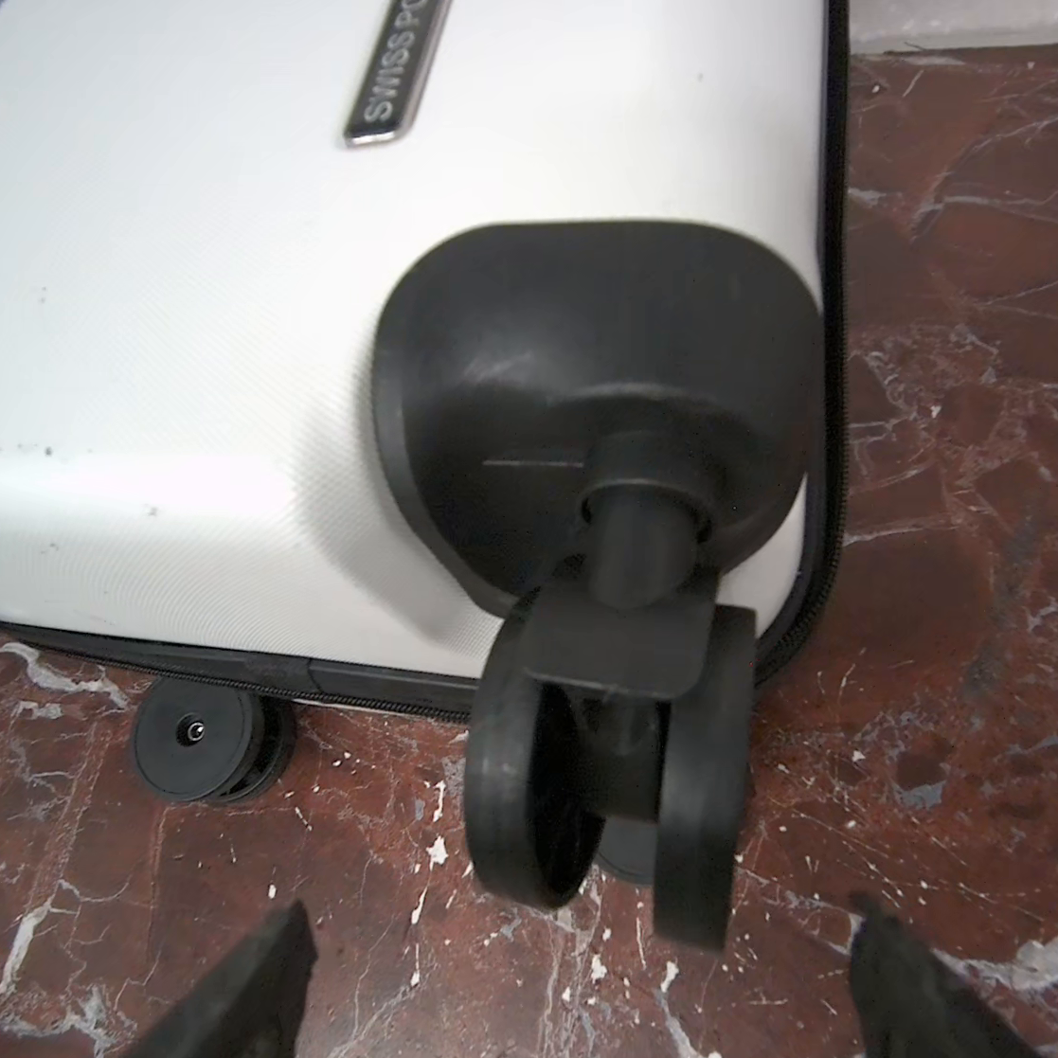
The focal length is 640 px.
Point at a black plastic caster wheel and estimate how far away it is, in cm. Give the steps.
Location: (533, 834)
Edges: (487, 661), (555, 906)
Size in pixels = √((555 − 487)² + (906 − 661)²) = 254 px
Real size ≈ 4.3 cm
Distance from the camera = focal length × real size / size in pixels = 640 × 4.3 / 254 = 10.8 cm
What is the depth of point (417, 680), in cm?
18.5
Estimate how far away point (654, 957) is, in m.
0.25
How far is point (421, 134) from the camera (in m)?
0.14
